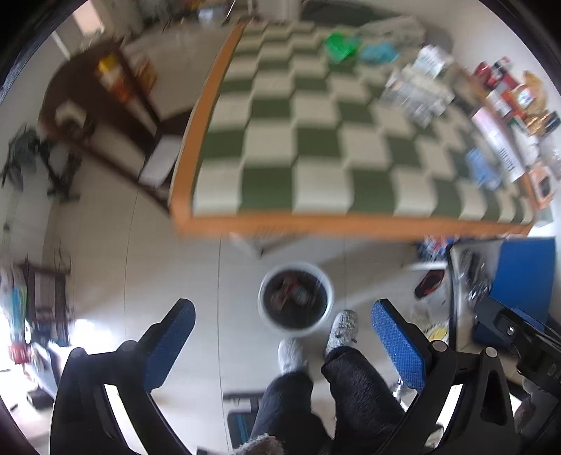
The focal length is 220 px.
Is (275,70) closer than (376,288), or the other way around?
(275,70)

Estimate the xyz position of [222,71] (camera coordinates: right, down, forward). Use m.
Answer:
(-0.125, -0.345, 0.331)

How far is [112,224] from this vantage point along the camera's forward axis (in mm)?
1014

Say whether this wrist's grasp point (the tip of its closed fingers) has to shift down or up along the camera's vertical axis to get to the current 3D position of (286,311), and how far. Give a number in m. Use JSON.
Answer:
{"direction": "down", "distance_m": 0.259}

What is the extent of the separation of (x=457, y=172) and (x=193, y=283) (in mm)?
1047

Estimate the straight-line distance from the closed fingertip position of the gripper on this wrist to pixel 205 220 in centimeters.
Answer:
19.8

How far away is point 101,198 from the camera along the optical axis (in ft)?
3.481

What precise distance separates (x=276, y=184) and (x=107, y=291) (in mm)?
1269

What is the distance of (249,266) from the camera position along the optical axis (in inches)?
37.79

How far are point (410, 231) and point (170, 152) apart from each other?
74.9 cm

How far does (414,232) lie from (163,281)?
3.454 feet

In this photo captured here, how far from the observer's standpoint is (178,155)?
0.276 meters

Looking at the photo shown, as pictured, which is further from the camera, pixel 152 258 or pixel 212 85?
pixel 152 258

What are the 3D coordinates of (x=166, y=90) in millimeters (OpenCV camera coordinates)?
(-996, -1263, 1304)

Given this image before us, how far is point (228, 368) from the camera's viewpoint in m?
0.836

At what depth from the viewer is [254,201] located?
26.8 centimetres

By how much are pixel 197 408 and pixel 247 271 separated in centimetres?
79.4

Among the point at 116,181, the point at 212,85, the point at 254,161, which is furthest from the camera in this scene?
the point at 116,181

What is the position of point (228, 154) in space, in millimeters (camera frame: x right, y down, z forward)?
(-75, -115, 273)

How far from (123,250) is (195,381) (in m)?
0.806

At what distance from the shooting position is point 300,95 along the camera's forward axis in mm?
306

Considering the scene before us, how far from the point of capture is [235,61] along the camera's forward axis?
342 millimetres

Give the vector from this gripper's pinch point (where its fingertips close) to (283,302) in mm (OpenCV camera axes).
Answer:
(5, 225, 707)

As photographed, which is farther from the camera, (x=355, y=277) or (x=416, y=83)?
(x=355, y=277)

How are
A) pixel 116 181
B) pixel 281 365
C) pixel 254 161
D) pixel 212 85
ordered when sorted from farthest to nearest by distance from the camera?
1. pixel 116 181
2. pixel 281 365
3. pixel 212 85
4. pixel 254 161

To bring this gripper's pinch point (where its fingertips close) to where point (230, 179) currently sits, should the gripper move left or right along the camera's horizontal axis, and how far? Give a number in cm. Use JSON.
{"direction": "left", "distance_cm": 6.6}

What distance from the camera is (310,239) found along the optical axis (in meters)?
0.988
